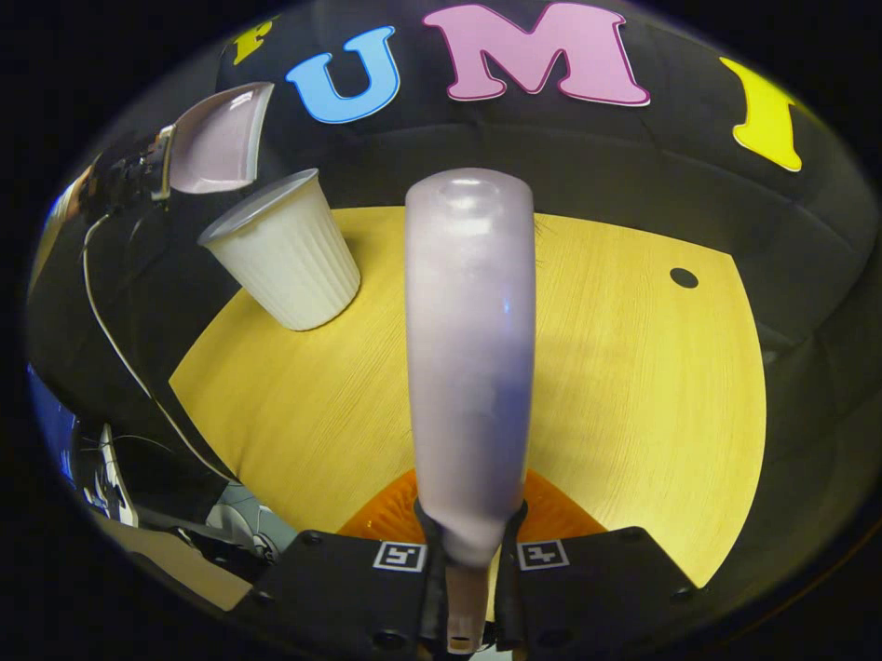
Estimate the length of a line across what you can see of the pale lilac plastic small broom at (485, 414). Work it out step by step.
True size ~ 3.8 cm
Opposite edges: (411, 414), (530, 414)
Size in pixels = 530 - 411 = 119 px
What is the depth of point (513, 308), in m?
0.08
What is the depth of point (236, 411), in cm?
28.7
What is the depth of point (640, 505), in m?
0.17
